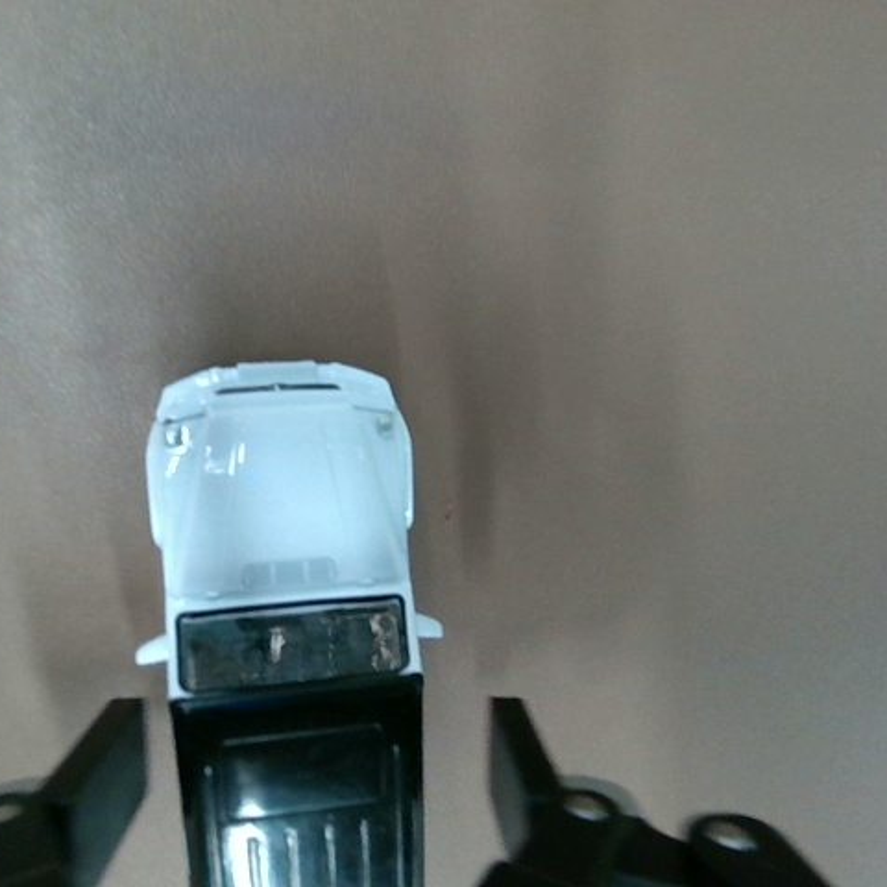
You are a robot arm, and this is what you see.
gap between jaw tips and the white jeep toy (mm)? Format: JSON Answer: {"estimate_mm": 52}
